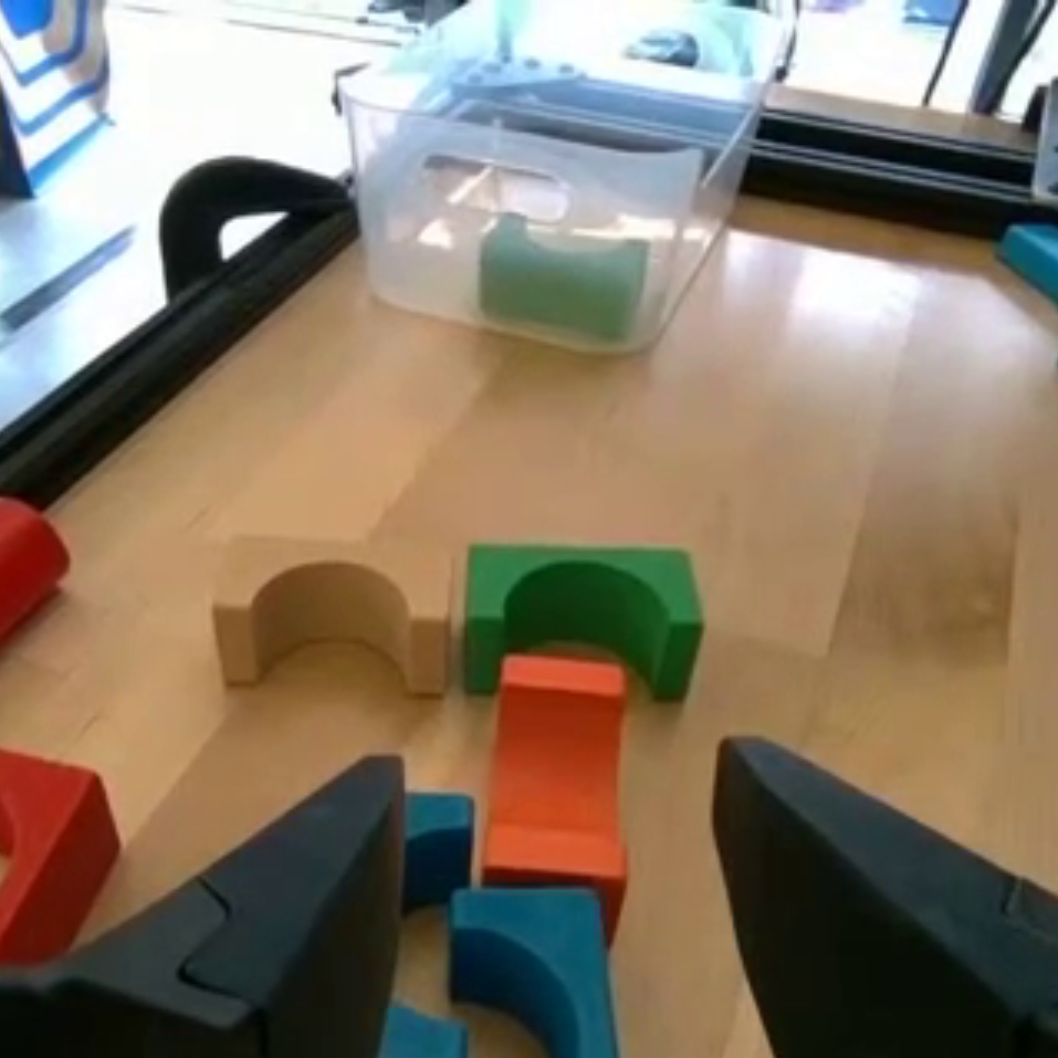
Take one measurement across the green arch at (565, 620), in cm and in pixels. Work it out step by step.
Physical span ≈ 6.0 cm
Endpoints: (466, 617), (701, 626)
Apparent span = √((701 − 466)² + (626 − 617)²) = 235 px
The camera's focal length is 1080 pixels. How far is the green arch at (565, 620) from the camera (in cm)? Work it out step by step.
Depth = focal length × physical span ÷ apparent span = 1080 × 6.0 ÷ 235 = 27.6 cm
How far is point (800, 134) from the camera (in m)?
0.55
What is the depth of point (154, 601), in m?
0.32
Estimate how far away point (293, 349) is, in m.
0.42
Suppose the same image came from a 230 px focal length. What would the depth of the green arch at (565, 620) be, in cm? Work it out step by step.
Depth = focal length × physical span ÷ apparent span = 230 × 6.0 ÷ 235 = 5.9 cm
